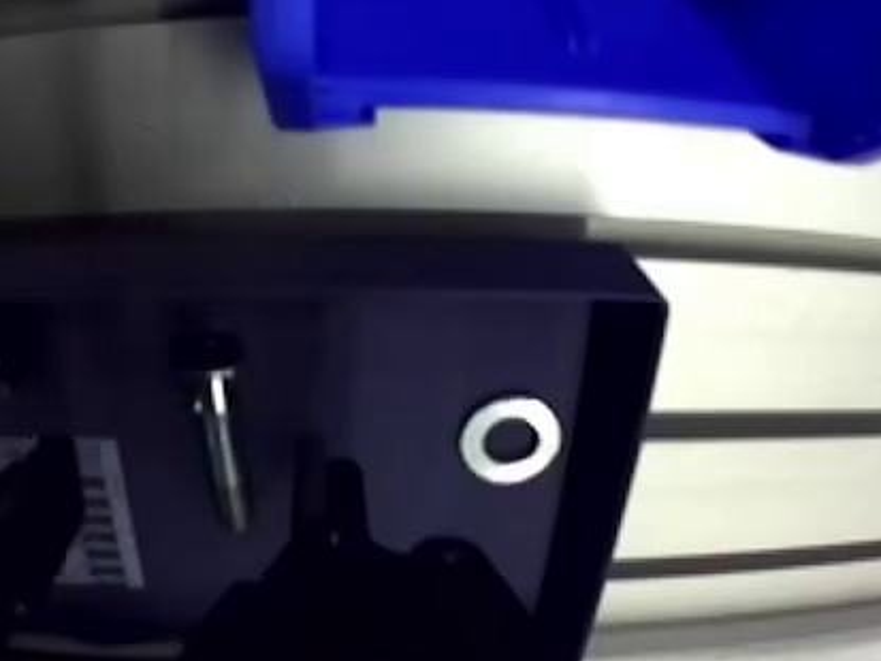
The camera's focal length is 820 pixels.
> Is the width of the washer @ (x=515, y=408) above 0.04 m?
no
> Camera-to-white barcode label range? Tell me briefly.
About 0.210 m.
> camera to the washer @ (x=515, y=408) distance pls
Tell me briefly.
0.182 m or so.
